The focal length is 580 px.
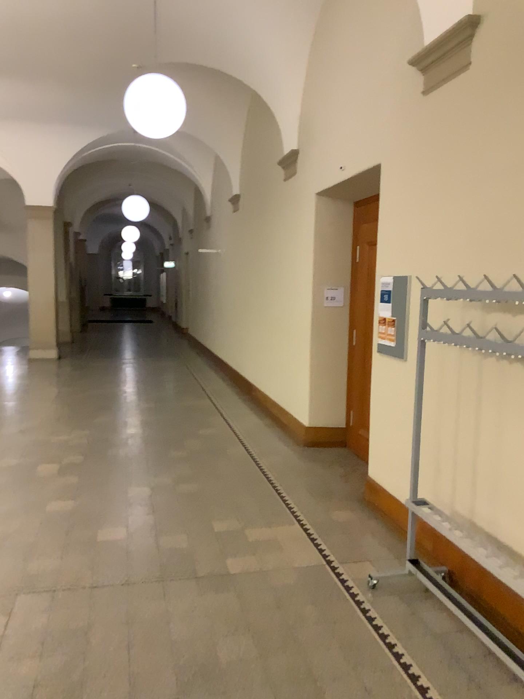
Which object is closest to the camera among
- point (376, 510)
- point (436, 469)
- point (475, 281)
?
point (475, 281)

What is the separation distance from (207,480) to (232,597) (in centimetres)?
179

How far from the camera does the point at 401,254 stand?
415cm

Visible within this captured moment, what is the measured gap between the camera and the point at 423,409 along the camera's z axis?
3.83 meters

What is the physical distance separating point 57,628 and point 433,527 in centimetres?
199

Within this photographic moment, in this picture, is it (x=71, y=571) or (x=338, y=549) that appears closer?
(x=71, y=571)

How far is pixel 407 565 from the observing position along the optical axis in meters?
3.62

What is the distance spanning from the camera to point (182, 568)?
3.53 metres

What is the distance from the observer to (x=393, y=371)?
430 centimetres

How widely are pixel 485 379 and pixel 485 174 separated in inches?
44.0

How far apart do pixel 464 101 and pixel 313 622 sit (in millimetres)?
3010

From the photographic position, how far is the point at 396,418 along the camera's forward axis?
4.28 meters

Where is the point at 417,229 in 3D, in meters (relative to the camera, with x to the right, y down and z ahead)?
(1.06, -0.76, 3.91)

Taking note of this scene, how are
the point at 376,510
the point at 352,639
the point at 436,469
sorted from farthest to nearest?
the point at 376,510
the point at 436,469
the point at 352,639

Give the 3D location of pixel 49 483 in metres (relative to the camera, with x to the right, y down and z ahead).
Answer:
(-1.75, 1.17, 4.79)

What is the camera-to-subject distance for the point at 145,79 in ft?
15.3

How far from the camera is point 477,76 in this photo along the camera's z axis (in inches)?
126

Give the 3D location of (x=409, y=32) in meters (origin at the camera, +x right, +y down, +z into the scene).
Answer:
(1.02, -2.12, 3.98)

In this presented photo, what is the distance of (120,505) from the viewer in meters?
4.42

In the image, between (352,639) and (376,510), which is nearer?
(352,639)

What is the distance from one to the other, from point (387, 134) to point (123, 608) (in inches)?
143

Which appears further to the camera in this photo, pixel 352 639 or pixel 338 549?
pixel 338 549

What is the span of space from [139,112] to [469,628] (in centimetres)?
426
